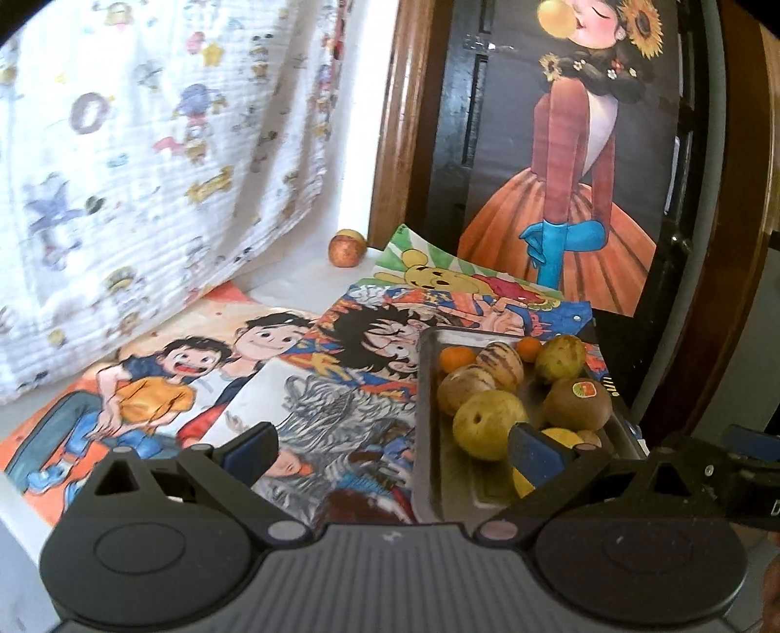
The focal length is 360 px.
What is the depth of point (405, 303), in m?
0.524
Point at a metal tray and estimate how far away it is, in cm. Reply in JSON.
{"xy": [453, 486], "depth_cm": 23.2}
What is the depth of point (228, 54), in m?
0.262
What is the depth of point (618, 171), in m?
0.774
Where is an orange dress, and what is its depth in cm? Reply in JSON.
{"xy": [608, 278], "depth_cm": 90.9}
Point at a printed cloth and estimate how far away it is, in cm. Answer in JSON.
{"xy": [164, 135], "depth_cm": 23.9}
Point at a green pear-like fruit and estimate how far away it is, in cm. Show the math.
Location: (483, 422)
Edges: (469, 454), (506, 391)
Size in the image = sqrt((506 - 469)^2 + (454 - 391)^2) = 73 px
True size ≈ 5.2 cm
Depth = focal length * true size / size in the image = 360 * 5.2 / 73 = 25.6 cm
